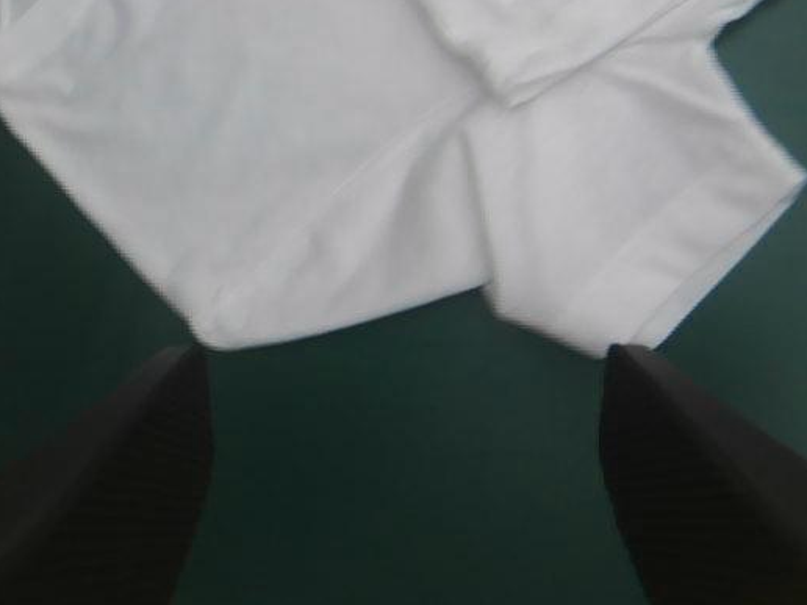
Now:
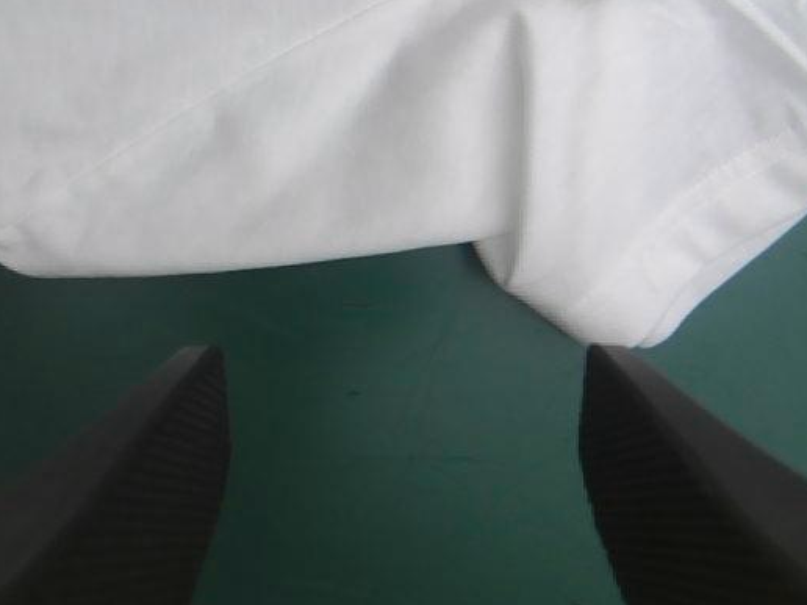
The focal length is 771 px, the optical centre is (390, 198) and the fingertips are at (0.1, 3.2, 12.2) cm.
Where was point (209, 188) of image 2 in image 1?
[311, 282]
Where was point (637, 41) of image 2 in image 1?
[562, 126]
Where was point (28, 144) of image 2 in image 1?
[212, 273]
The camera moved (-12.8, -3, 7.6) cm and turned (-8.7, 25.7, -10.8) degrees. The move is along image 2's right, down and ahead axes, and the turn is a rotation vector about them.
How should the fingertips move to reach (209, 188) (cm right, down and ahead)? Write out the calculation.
Same point in image 1: (311, 282)
Lens distortion: small
Without the rotation = (311, 282) rotated by (8.7, -25.7, 10.8) degrees = (-87, 112)
Shift in x = -87 - 209 = -296 px
Pixels from centre = -87 - 390 = -477 px
Depth = (focal length * move right - pixels from centre * move ahead) / shift = (771 * (-12.8) - (-477) * 7.6) / (-296) = (-9868.8 - (-3625.2)) / (-296) = -6243.6 / (-296) = 21.1 cm
Right of the camera = (x - centre x) * depth / focal length = (209 - 390) * 21.1 / 771 = -5.0 cm
Down from the camera = (y - centre y) * depth / focal length = (188 - 198) * 21.1 / 771 = -0.3 cm
Offset = (right, down, depth) - fingertips = (-5.0, -0.3, 21.1) - (0.1, 3.2, 12.2) = (-5.1, -3.5, 8.9) cm
Between the fingers? no
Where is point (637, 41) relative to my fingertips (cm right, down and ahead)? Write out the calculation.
Same point in image 1: (562, 126)
Lens distortion: small
Without the rotation = (562, 126) rotated by (8.7, -25.7, 10.8) degrees = (234, 5)
Shift in x = 234 - 637 = -403 px
Pixels from centre = 234 - 390 = -156 px
Depth = (focal length * move right - pixels from centre * move ahead) / shift = (771 * (-12.8) - (-156) * 7.6) / (-403) = (-9868.8 - (-1185.6)) / (-403) = -8683.2 / (-403) = 21.5 cm
Right of the camera = (x - centre x) * depth / focal length = (637 - 390) * 21.5 / 771 = 6.9 cm
Down from the camera = (y - centre y) * depth / focal length = (41 - 198) * 21.5 / 771 = -4.4 cm
Offset = (right, down, depth) - fingertips = (6.9, -4.4, 21.5) - (0.1, 3.2, 12.2) = (6.8, -7.6, 9.3) cm
Between the fingers? no
